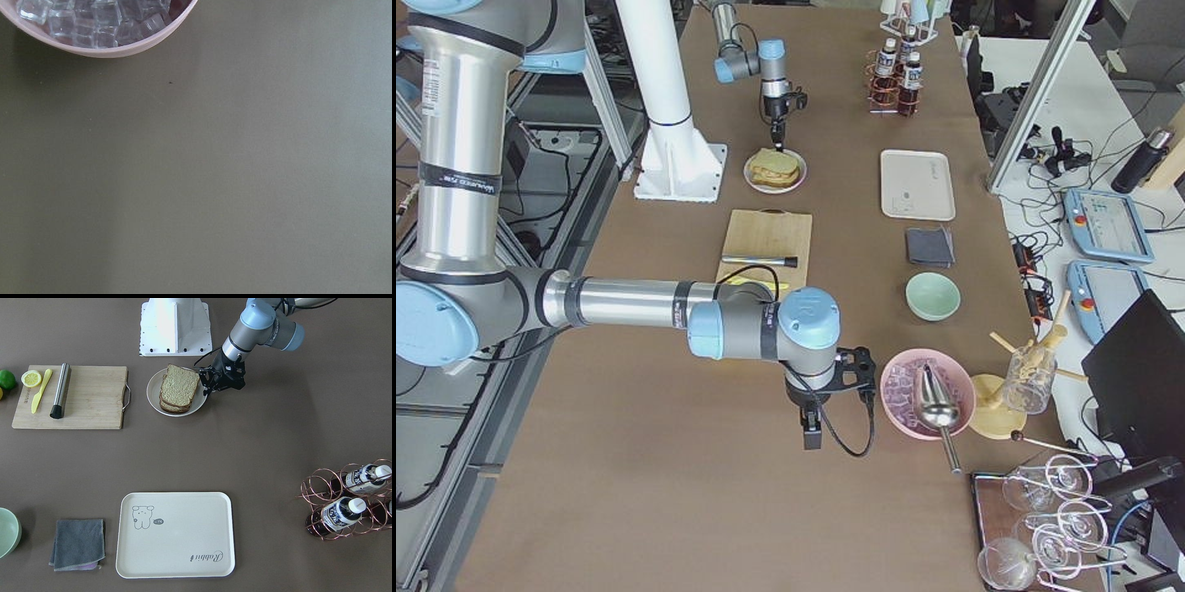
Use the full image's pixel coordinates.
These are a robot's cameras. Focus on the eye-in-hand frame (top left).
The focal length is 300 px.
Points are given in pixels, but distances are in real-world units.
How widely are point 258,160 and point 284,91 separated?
3.43 inches

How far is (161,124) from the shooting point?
1.129ft

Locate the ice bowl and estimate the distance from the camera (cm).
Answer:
(120, 51), 24.7 cm

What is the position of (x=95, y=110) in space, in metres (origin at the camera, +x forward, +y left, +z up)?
(0.338, 0.113, 0.040)

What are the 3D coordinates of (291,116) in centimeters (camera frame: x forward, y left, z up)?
(35.7, -11.2, 3.5)

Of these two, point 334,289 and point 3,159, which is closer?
point 3,159

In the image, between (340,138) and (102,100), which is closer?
(102,100)

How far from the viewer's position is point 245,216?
1.150 ft

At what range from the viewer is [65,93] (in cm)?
33.6

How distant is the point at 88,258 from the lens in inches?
13.17

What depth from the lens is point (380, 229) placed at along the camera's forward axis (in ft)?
1.20

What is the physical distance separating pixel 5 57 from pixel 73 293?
27.0 cm

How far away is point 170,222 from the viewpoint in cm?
34.3

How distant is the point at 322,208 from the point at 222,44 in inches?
8.87

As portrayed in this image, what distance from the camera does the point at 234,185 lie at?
350 mm

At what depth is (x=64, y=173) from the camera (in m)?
0.33

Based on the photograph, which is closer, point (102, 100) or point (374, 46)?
point (102, 100)

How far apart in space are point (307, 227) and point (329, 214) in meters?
0.03
